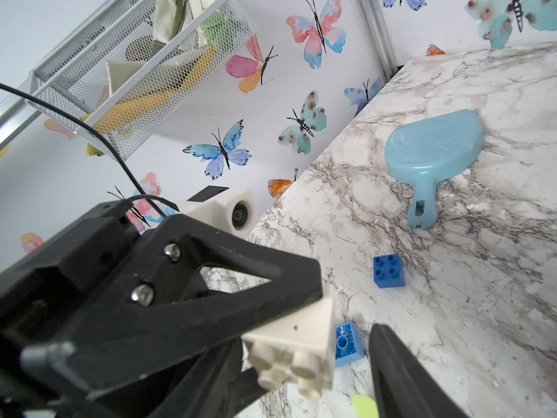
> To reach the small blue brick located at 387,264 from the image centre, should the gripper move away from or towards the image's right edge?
Towards
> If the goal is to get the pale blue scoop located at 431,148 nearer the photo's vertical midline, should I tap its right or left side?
Right
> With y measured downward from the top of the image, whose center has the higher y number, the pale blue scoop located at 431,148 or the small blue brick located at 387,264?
The small blue brick
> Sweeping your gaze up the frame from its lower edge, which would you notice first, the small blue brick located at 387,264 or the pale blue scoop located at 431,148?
The small blue brick
